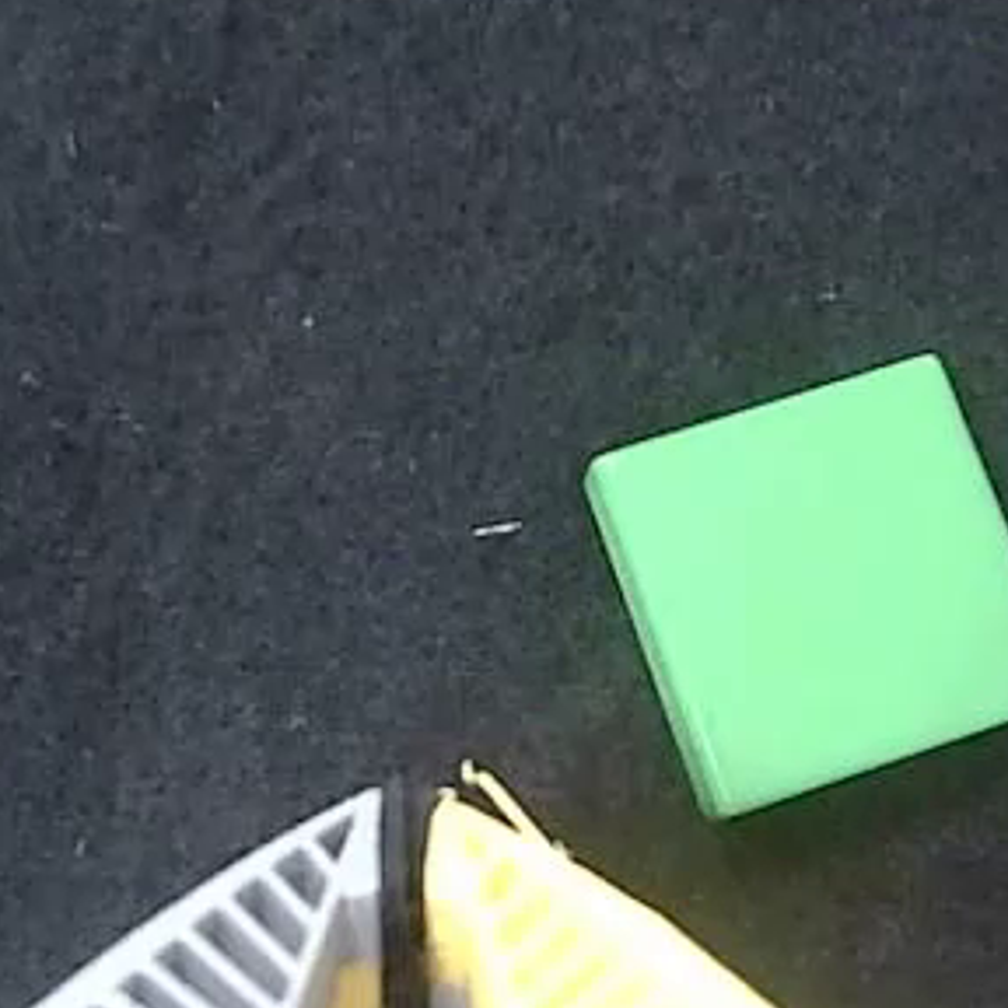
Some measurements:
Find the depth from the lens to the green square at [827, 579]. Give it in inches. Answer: Around 5.7 inches.
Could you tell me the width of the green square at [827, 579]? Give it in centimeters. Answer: About 3.5 centimeters across.
